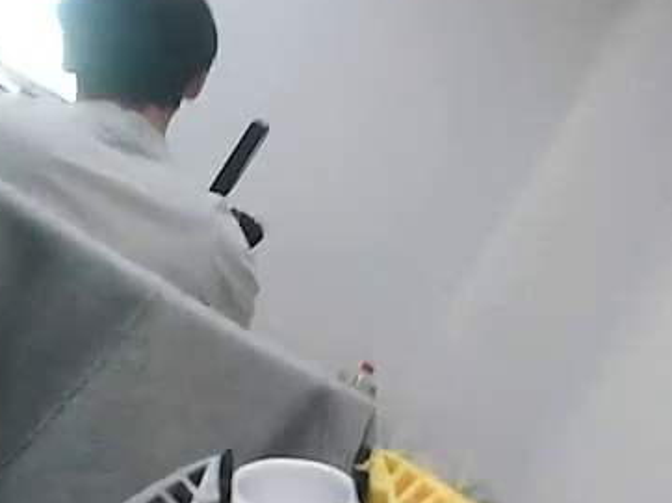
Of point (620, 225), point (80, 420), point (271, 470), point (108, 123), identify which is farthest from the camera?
point (620, 225)

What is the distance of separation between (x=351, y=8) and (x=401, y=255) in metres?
0.630

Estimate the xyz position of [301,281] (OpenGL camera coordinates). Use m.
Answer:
(-0.085, -0.074, -2.090)

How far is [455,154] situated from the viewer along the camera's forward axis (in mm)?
2097

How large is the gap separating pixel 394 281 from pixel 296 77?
0.564m

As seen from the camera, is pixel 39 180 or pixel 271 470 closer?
pixel 271 470

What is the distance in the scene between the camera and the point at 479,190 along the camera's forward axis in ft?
6.844

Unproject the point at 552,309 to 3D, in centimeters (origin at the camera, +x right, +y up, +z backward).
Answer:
(46.2, -12.3, -182.7)

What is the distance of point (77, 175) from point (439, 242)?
1.354 metres

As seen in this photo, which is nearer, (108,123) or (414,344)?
(108,123)

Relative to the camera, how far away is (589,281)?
5.923ft

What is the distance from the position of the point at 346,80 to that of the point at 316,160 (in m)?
0.213

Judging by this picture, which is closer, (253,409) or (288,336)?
(253,409)

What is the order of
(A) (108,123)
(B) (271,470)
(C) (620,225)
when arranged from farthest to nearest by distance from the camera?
(C) (620,225) > (A) (108,123) > (B) (271,470)

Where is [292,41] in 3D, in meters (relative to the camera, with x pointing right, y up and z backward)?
(-0.109, 0.524, -2.092)

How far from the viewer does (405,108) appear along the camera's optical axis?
2103mm

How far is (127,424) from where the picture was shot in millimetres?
649

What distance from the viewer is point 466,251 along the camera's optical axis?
2.076 meters

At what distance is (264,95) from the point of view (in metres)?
2.085

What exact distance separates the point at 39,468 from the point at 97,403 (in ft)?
0.209

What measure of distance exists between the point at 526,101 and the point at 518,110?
0.030 metres

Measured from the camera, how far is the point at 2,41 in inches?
79.27

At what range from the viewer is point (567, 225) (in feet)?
6.085
